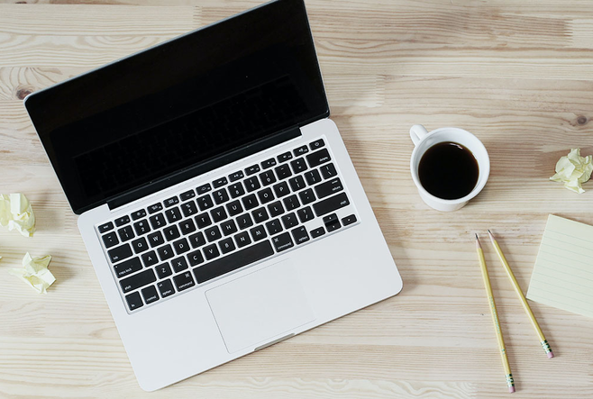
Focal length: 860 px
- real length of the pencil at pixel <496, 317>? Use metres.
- 0.180m
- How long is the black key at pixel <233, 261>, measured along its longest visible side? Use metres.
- 0.092m
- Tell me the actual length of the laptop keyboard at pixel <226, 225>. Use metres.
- 0.276m
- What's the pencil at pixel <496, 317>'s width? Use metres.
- 0.006m
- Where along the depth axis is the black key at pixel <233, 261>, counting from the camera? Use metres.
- 0.967m
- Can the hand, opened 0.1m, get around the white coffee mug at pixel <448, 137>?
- yes
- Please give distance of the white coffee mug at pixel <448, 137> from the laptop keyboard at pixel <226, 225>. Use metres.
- 0.268m
